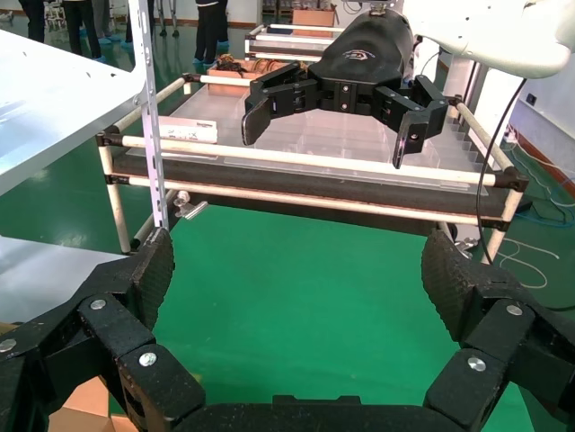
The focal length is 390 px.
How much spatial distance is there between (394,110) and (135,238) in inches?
43.12

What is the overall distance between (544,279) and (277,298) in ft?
5.88

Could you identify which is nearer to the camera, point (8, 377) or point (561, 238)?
point (8, 377)

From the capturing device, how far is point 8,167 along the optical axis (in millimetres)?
364

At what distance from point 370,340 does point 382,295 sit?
0.09 m

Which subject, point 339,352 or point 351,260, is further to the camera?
point 351,260

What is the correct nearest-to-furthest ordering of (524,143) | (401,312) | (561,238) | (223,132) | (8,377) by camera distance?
1. (8,377)
2. (401,312)
3. (223,132)
4. (561,238)
5. (524,143)

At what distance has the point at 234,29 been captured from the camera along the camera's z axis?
4560 mm

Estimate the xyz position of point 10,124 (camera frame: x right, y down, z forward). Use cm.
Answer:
(-33.0, -10.9, 45.5)

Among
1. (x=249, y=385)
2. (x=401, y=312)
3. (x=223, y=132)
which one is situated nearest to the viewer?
(x=249, y=385)

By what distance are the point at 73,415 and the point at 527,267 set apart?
2093mm

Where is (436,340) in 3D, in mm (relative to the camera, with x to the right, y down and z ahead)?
(210, 176, 553)

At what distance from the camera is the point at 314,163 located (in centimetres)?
93.2

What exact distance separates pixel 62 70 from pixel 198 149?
0.40m

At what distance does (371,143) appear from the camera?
1153 mm

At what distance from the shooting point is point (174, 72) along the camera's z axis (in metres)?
3.52

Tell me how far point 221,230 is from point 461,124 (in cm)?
95.2

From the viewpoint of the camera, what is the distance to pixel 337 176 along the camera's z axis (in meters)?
0.98

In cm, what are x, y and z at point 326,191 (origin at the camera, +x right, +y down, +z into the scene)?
(9.6, -6.1, 97.4)

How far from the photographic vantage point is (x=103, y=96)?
1.831 feet

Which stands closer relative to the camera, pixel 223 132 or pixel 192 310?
pixel 192 310

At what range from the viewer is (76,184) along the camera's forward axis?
2.38 meters

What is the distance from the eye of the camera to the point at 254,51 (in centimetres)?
182.9
